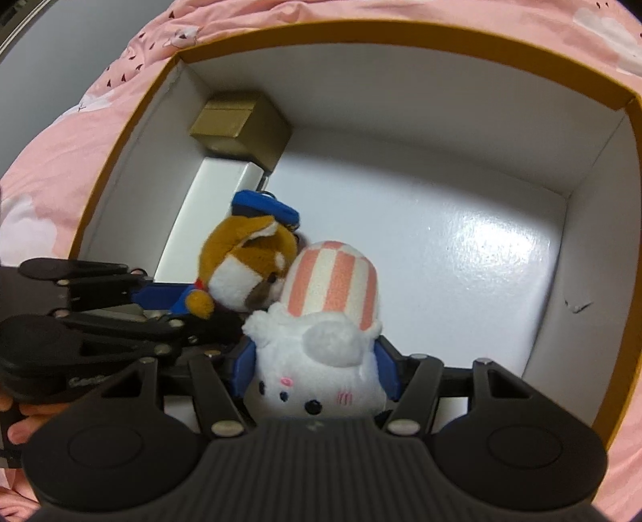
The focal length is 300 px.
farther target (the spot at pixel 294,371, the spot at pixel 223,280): the spot at pixel 223,280
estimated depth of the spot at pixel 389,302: 18.7 cm
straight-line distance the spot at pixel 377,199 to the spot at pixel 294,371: 13.8 cm
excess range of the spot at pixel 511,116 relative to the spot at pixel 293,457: 7.3 cm
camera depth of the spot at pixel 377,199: 20.3 cm
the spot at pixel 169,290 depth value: 17.6 cm
